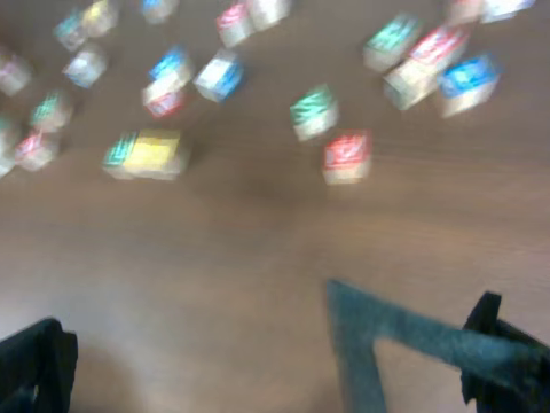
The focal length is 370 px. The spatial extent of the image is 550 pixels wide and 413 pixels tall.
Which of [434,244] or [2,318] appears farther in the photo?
[2,318]

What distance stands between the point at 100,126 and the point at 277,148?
0.280 metres

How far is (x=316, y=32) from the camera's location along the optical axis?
0.480 metres

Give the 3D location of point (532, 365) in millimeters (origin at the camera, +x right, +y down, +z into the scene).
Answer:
(49, 30, 74)

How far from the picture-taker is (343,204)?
379mm

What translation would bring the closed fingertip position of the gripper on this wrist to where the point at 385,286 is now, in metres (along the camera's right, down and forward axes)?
(0.105, 0.036, 0.244)

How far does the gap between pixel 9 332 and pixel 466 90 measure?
568 millimetres

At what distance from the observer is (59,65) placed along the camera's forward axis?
0.616m

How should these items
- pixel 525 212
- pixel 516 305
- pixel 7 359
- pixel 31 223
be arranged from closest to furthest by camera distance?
pixel 7 359, pixel 516 305, pixel 525 212, pixel 31 223

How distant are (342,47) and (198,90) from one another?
19.3cm

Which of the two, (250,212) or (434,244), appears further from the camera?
(250,212)

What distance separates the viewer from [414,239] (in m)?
0.348

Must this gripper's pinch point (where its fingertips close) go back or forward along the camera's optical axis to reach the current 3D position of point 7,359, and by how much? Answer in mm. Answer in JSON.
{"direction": "back", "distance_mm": 29}

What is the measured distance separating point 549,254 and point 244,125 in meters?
0.325

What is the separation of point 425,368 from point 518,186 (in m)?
0.180

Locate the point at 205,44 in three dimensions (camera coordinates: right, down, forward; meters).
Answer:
(-0.101, -0.235, 0.531)

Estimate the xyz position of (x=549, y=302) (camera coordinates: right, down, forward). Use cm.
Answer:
(21.3, 7.5, 30.3)

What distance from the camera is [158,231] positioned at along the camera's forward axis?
1.397ft

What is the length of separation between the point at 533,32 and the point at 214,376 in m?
0.471

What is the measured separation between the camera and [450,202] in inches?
13.89

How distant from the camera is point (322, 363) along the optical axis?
0.327 metres

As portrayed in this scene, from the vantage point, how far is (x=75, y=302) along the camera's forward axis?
0.418 metres

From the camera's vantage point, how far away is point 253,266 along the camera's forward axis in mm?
378

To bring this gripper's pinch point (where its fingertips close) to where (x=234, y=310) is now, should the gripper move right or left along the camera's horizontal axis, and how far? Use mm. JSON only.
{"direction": "left", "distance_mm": 34}

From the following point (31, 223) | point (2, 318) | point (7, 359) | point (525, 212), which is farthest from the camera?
point (31, 223)

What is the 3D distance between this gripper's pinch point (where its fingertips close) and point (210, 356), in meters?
0.287

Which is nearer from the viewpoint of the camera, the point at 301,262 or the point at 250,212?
the point at 301,262
